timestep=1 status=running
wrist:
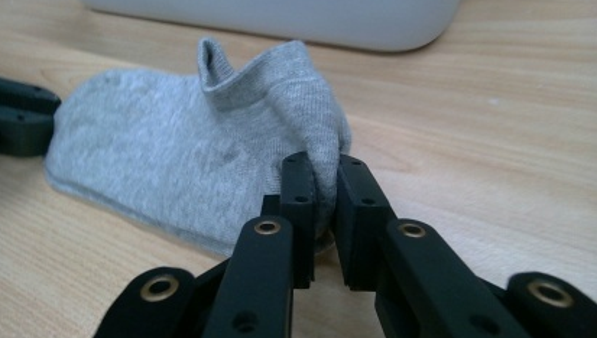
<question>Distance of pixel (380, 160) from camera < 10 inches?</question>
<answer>yes</answer>
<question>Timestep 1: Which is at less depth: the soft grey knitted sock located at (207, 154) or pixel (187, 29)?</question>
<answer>the soft grey knitted sock located at (207, 154)</answer>
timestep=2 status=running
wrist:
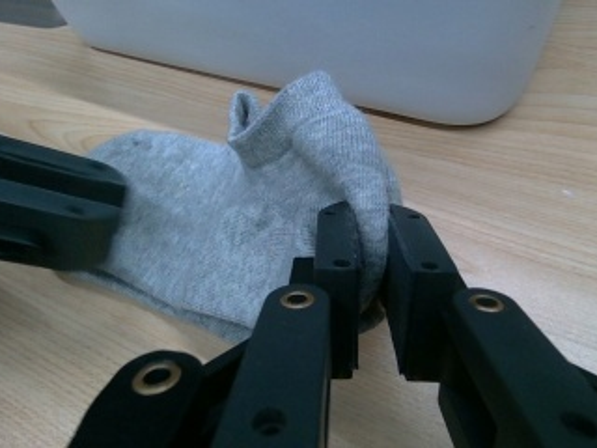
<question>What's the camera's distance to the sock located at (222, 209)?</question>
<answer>5.8 inches</answer>
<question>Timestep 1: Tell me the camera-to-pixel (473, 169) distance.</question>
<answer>4.8 inches</answer>
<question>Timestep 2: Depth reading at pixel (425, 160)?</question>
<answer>6.8 inches</answer>
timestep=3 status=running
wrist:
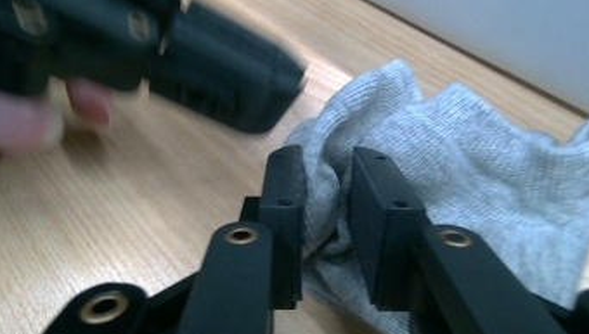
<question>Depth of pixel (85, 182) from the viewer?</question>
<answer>5.7 inches</answer>
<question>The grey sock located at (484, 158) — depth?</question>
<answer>3.7 inches</answer>
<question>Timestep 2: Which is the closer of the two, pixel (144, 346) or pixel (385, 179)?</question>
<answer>pixel (385, 179)</answer>
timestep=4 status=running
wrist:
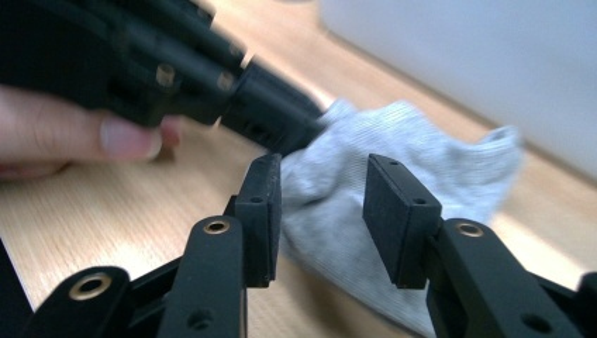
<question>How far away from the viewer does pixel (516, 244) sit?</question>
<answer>4.9 inches</answer>
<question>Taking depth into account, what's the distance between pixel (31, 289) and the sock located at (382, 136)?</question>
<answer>5.7 inches</answer>
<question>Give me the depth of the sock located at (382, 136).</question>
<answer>4.0 inches</answer>
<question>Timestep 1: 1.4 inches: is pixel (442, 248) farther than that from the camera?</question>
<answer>yes</answer>
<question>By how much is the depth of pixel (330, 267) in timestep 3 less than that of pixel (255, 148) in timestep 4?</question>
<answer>2.4 inches</answer>
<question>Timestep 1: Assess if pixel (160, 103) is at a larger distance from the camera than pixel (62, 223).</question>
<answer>yes</answer>
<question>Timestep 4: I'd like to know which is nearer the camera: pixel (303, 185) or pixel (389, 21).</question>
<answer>pixel (303, 185)</answer>
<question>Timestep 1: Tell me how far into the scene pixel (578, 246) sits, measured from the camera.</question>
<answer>4.0 inches</answer>
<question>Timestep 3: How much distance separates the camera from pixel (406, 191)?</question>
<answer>3.0 inches</answer>
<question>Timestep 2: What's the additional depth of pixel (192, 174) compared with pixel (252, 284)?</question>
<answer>2.0 inches</answer>
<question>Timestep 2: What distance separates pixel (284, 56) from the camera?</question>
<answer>7.7 inches</answer>
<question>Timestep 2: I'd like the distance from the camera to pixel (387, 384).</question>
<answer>4.7 inches</answer>
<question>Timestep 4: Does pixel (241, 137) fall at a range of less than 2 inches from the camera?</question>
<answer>no</answer>
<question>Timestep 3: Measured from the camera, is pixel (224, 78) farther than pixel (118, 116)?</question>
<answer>no</answer>
